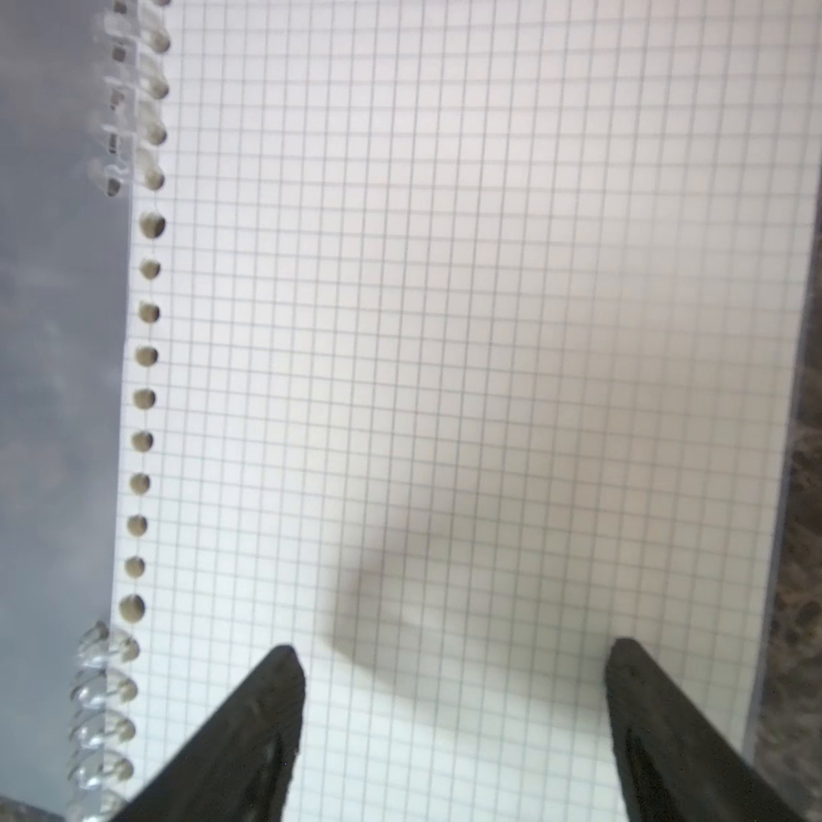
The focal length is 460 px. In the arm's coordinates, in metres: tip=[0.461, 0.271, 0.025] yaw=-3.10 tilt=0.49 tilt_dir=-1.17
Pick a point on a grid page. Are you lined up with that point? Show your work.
Grid page: pixel (470, 295)
Where the gripper would land: (463, 640)
Error right in the picture ≈ 0.002 m
Error up in the picture ≈ 0.074 m
Picture right, in the arm's axes = (cos(yaw), sin(yaw)) = (cos(-3.10), sin(-3.10)) = (-0.999, -0.042)
Picture up, in the arm's axes = (-sin(yaw), cos(yaw)) = (0.042, -0.999)
Move = error right × picture right + error up × picture up = 0.002 × (-0.999, -0.042) + 0.074 × (0.042, -0.999) = (0.001, -0.074) m
Goal = tip + move = (0.461, 0.271) + (0.001, -0.074) = (0.462, 0.197) m
Length of the move = √(0.001² + (-0.074)²) = 0.074 m
Lined up (within 0.02 m)? 0.074 ≥ 0.02, so no
